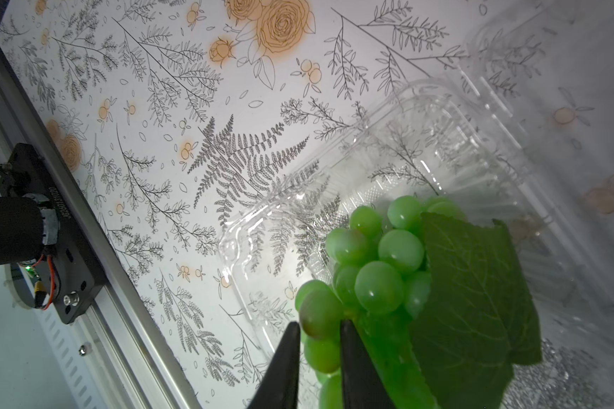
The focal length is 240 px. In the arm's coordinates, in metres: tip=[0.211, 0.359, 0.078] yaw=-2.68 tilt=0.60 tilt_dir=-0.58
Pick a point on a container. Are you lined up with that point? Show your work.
Container: at (524, 136)
Going straight down, the gripper lands at: (320, 330)
Gap right in the picture ≈ 0.094 m
Gap up in the picture ≈ 0.085 m
Picture right, in the arm's axes = (cos(yaw), sin(yaw)) = (cos(-2.68), sin(-2.68)) = (-0.895, -0.445)
Picture up, in the arm's axes = (-sin(yaw), cos(yaw)) = (0.445, -0.895)
Move = gap right × picture right + gap up × picture up = 0.094 × (-0.895, -0.445) + 0.085 × (0.445, -0.895) = (-0.046, -0.118) m
New position = tip + move = (0.211, 0.359) + (-0.046, -0.118) = (0.165, 0.241) m
Distance to move = √((-0.046)² + (-0.118)²) = 0.127 m
Lined up (within 0.02 m)? 0.127 ≥ 0.02, so no
